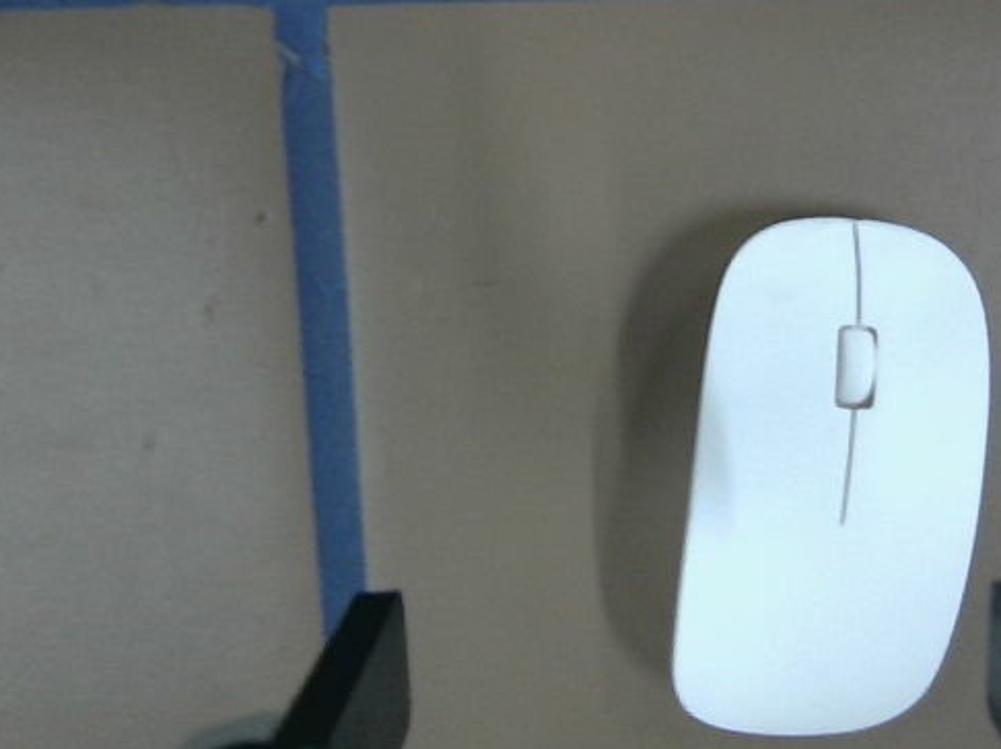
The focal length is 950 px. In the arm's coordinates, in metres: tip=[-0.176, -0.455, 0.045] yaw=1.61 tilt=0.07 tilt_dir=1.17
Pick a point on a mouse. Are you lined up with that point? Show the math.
Mouse: at (847, 365)
Where the gripper would land: (663, 510)
Gap right in the image ≈ 0.033 m
Gap up in the image ≈ 0.037 m
Image right, in the arm's axes = (cos(yaw), sin(yaw)) = (cos(1.61), sin(1.61)) = (-0.039, 0.999)
Image up, in the arm's axes = (-sin(yaw), cos(yaw)) = (-0.999, -0.039)
Move = gap right × image right + gap up × image up = 0.033 × (-0.039, 0.999) + 0.037 × (-0.999, -0.039) = (-0.038, 0.032) m
New position = tip + move = (-0.176, -0.455) + (-0.038, 0.032) = (-0.214, -0.423) m
Length of the move = √((-0.038)² + 0.032²) = 0.050 m
Lined up (within 0.02 m)? 0.050 ≥ 0.02, so no
